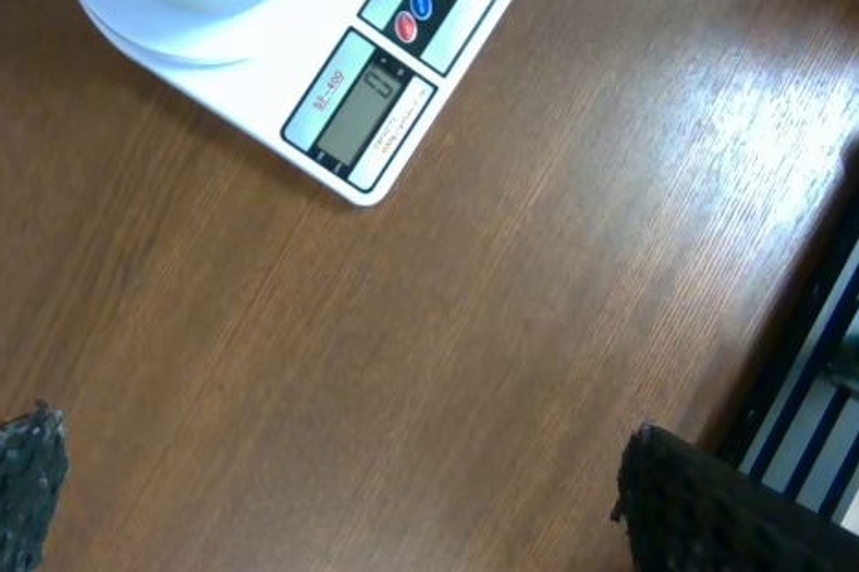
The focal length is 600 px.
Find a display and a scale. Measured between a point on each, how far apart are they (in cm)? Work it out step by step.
Display: pixel (377, 87), depth ≈ 30.8 cm
Scale: pixel (324, 68), depth ≈ 30.4 cm
Gap across the image ≈ 2.9 cm
Depth gap = 30.8 - 30.4 = 0.4 cm
Straight-line distance = √(gap across the image² + depth gap²) = √(2.9² + 0.4²) = 2.9 cm
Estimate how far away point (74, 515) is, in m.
0.31
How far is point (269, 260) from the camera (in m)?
0.32
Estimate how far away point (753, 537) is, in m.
0.07
